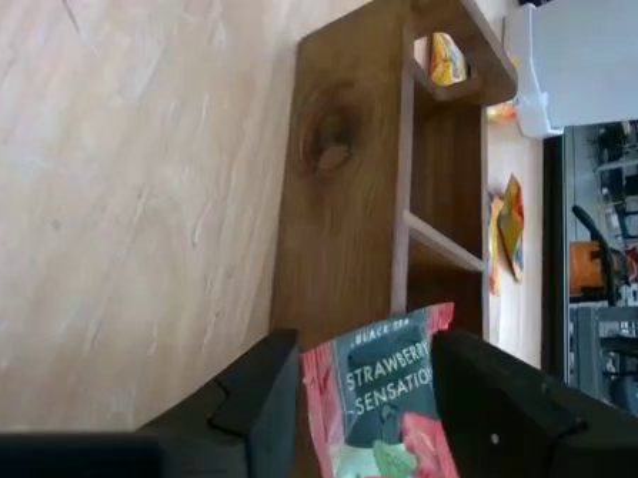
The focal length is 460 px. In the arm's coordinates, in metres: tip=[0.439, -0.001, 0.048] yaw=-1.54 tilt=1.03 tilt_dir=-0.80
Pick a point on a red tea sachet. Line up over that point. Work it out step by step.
Red tea sachet: pixel (378, 415)
Going straight down, the gripper lands at: (355, 338)
Offset right in the picture ≈ 0.009 m
Offset up in the picture ≈ -0.018 m
Picture right, in the arm's axes = (cos(yaw), sin(yaw)) = (cos(-1.54), sin(-1.54)) = (0.031, -1.000)
Picture up, in the arm's axes = (-sin(yaw), cos(yaw)) = (1.000, 0.031)
Move = offset right × picture right + offset up × picture up = 0.009 × (0.031, -1.000) + (-0.018) × (1.000, 0.031) = (-0.018, -0.010) m
Target = tip + move = (0.439, -0.001) + (-0.018, -0.010) = (0.421, -0.011) m
Distance to move = √((-0.018)² + (-0.010)²) = 0.021 m
Already lined up (within 0.02 m)? 0.021 ≥ 0.02, so no
